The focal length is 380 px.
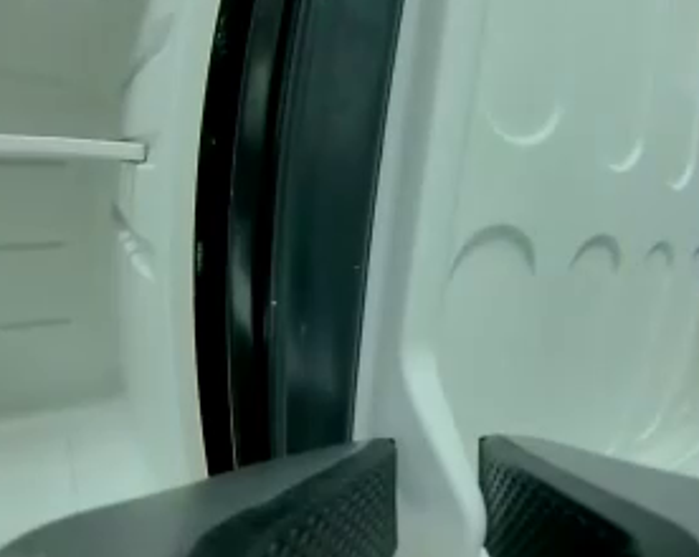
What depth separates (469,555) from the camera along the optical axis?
0.318 ft

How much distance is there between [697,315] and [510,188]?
0.22 m

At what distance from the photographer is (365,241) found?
0.10 meters

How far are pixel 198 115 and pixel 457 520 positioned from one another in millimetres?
148

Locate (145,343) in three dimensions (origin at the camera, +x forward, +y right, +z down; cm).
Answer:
(17.3, -9.5, 3.0)

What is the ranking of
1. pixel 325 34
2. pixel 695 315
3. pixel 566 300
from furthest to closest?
pixel 695 315, pixel 566 300, pixel 325 34

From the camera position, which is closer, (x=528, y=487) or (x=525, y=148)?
(x=528, y=487)

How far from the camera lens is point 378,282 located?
104mm

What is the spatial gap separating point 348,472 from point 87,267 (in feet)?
0.93

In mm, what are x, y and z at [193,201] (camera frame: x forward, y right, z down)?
(124, -52, -25)

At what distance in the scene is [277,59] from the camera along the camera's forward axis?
0.09 m

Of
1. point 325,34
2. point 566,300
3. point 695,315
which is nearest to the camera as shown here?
point 325,34

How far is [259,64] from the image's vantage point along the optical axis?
86 millimetres

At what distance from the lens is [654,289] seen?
0.17m

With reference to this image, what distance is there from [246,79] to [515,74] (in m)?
0.09

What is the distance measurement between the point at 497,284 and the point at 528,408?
70 millimetres

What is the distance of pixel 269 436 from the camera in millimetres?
115

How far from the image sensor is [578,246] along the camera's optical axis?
141 mm

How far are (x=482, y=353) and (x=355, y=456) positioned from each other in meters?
0.07

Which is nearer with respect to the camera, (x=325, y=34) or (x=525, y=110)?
(x=325, y=34)

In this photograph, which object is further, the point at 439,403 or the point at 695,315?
the point at 695,315

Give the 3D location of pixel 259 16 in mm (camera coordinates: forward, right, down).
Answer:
(83, -25, -64)

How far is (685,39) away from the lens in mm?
130
